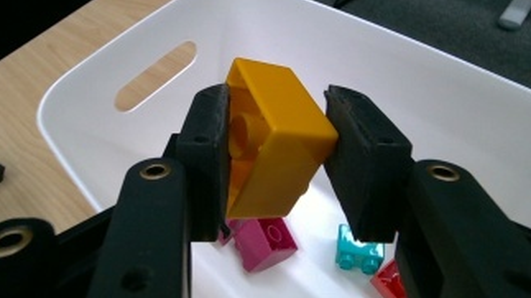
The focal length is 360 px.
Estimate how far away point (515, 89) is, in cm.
17.9
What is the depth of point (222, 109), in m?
0.092
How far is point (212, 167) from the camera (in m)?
0.076
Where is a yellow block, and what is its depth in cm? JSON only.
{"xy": [281, 132], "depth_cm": 8.8}
